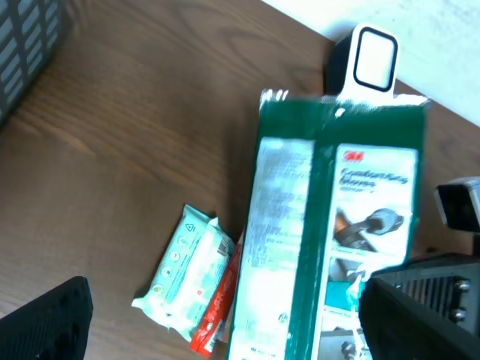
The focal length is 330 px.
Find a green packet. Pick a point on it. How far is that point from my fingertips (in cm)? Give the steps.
Where the fingertips would meet: pixel (220, 295), depth: about 9.5 cm
Green packet: pixel (333, 216), depth: about 26.3 cm
Forward = object depth - fingertip depth = 26.3 - 9.5 = 16.8 cm
Right of the fingertips: about 9.0 cm
Down from the fingertips: about -0.5 cm
Distance = sqrt(forward^2 + right^2 + down^2) = sqrt(16.8^2 + 9.0^2 + (-0.5)^2) = 19.1 cm
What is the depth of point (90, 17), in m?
0.412
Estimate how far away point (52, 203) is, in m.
0.341
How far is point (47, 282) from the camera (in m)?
0.320
